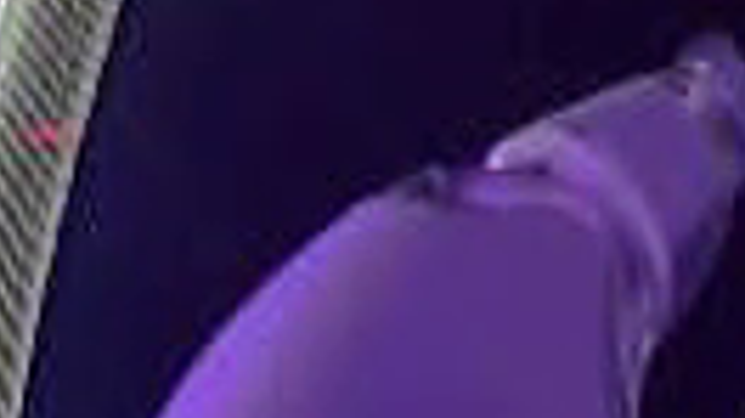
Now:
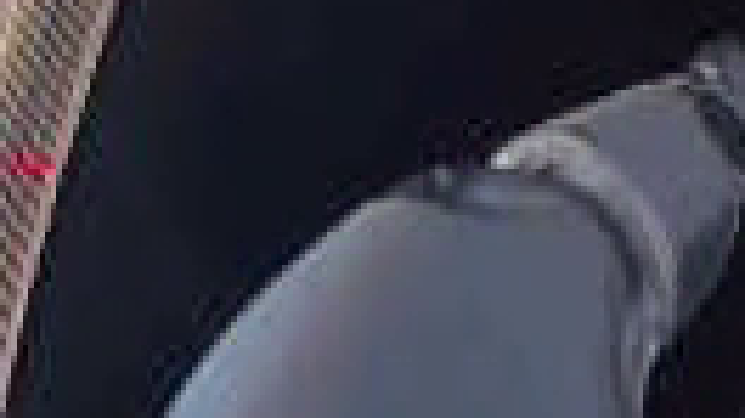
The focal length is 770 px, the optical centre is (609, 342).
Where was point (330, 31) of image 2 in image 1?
out of view
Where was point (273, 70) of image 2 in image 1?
[290, 38]
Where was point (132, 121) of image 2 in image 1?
[147, 94]
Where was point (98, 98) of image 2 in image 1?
[112, 73]
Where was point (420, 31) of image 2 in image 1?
out of view
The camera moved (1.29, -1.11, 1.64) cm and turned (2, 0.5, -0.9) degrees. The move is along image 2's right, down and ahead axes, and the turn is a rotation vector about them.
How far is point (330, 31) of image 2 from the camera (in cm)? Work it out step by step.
Match in image 1: out of view, so can't triangulate
Depth ≈ 90.3 cm
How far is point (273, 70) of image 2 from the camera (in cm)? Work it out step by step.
Match in image 1: (290, 38)
Lens distortion: too large to triangulate
Depth ≈ 93.6 cm
